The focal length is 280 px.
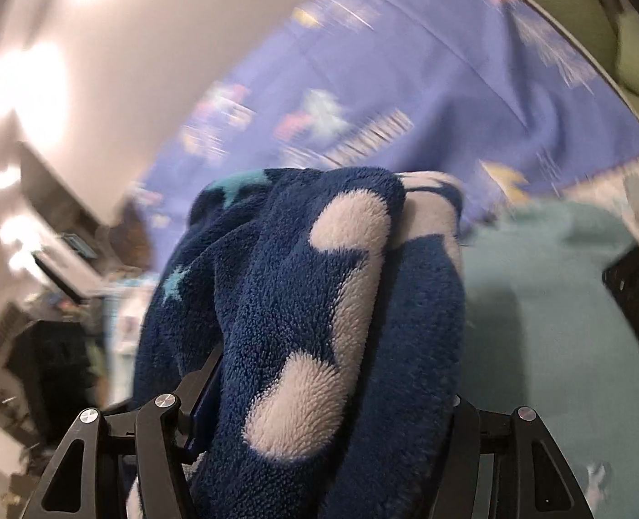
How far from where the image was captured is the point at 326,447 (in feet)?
0.196

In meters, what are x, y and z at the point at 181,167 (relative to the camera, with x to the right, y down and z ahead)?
(-0.492, -0.338, 0.893)

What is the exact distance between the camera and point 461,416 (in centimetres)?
6.5

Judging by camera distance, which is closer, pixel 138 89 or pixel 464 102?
pixel 464 102

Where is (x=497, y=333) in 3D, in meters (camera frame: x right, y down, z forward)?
(0.120, 0.048, 0.157)

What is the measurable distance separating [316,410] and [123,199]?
4.530ft

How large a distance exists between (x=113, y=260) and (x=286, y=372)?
156.1cm

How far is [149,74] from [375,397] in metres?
1.265

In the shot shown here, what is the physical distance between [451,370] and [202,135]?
3.200 ft

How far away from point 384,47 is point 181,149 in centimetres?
77.6

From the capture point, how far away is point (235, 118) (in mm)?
711

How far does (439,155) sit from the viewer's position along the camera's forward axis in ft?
1.179

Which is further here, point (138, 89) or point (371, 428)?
point (138, 89)

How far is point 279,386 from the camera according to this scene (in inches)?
2.60

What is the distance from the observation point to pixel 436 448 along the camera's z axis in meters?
0.053

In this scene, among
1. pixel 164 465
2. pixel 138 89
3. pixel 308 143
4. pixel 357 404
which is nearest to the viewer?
pixel 164 465

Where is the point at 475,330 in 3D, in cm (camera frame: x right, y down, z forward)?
(10.9, 4.7, 17.0)

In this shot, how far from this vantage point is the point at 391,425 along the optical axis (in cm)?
6.0

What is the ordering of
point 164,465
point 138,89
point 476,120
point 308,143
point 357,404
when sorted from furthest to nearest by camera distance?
point 138,89, point 308,143, point 476,120, point 357,404, point 164,465

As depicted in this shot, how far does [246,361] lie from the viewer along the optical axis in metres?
0.073

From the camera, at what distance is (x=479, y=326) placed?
0.169 meters

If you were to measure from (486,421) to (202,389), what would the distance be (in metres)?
0.093

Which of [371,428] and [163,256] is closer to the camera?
[371,428]
